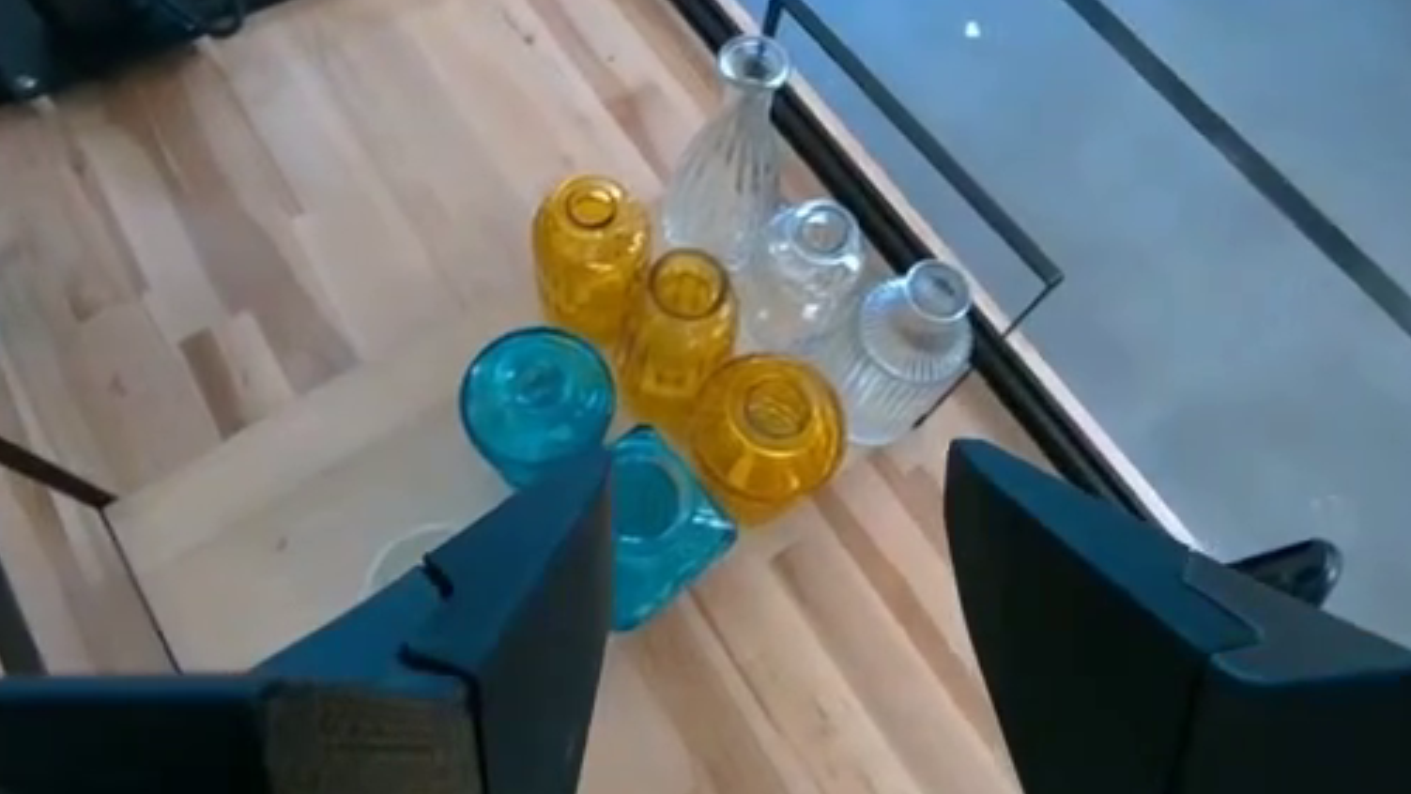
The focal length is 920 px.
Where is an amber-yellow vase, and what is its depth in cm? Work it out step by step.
Pixel: (770, 435)
Endpoints: (721, 367), (807, 495)
Size in the image = √((807 − 721)² + (495 − 367)²) = 154 px
Actual size ≈ 6.9 cm
Distance = focal length × actual size / size in the image = 920 × 6.9 / 154 = 41.2 cm
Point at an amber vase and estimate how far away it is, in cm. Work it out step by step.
Pixel: (674, 350)
Endpoints: (634, 311), (720, 364)
Size in the image = √((720 − 634)² + (364 − 311)²) = 101 px
Actual size ≈ 4.7 cm
Distance = focal length × actual size / size in the image = 920 × 4.7 / 101 = 42.8 cm
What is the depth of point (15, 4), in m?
0.60
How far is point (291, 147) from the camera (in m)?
0.60
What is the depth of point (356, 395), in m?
0.49
